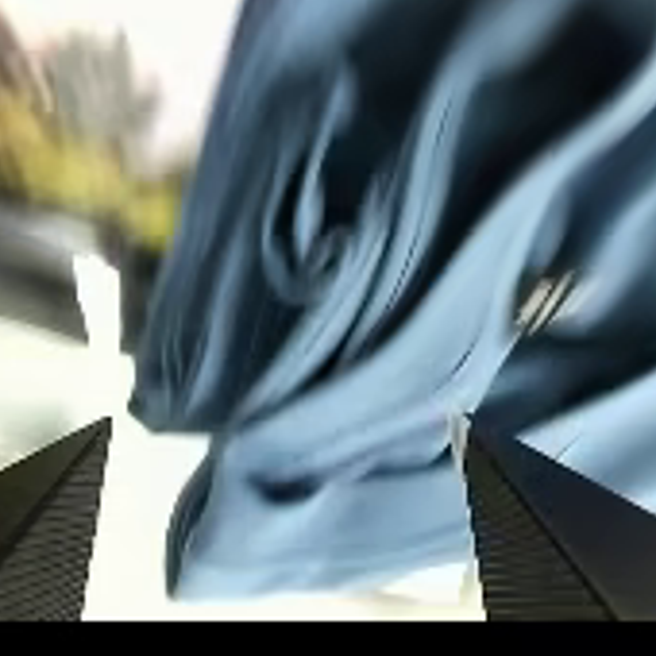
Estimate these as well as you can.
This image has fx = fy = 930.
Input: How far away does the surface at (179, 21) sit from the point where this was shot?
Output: 20.3 centimetres
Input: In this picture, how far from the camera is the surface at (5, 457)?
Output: 28.3 centimetres
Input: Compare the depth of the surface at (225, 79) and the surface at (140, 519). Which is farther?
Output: The surface at (140, 519)
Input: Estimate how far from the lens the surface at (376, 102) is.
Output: 21.8 centimetres
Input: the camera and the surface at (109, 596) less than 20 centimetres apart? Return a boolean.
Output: False
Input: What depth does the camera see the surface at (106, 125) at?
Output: 21.9 centimetres
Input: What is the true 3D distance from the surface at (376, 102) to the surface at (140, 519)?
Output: 18.3 centimetres
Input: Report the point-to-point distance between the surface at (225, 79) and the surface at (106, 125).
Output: 3.1 centimetres
